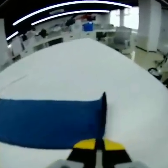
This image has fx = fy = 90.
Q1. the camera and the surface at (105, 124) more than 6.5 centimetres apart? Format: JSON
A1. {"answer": true}

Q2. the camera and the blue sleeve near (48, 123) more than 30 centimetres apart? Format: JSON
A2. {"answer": false}

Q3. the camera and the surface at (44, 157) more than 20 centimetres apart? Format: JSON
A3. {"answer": false}

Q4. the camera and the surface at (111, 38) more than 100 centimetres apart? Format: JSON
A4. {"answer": true}

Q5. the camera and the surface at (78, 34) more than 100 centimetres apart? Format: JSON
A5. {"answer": true}

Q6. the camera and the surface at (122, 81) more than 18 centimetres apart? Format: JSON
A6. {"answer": true}

